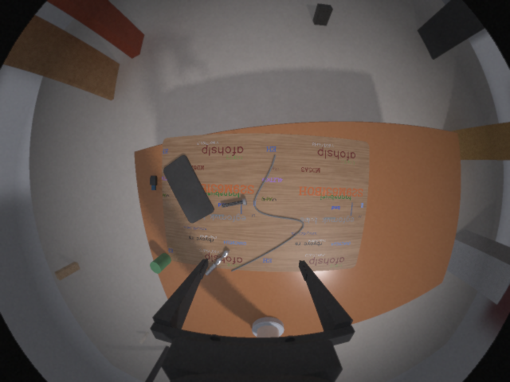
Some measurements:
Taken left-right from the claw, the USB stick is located 236 mm to the left.
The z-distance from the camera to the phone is 359 mm.
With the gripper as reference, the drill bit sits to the left.
